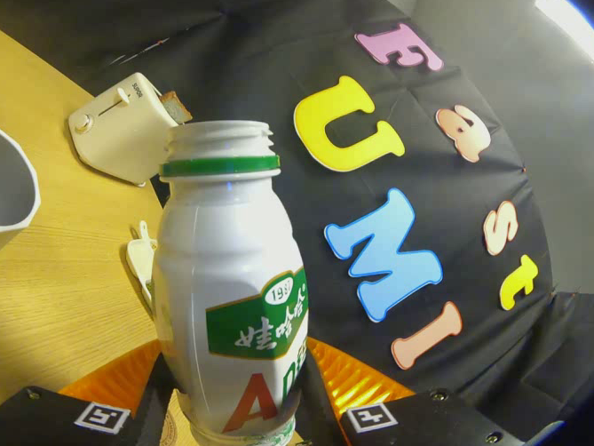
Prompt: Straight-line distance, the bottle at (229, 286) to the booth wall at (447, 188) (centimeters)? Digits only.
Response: 99.9

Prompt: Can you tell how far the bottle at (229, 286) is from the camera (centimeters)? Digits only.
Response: 7.9

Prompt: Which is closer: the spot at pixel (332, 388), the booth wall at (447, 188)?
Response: spot at pixel (332, 388)

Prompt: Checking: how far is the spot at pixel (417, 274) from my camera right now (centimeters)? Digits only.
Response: 84.7

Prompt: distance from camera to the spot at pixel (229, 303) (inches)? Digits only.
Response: 3.1

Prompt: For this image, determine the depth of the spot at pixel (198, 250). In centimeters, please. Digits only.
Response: 7.9

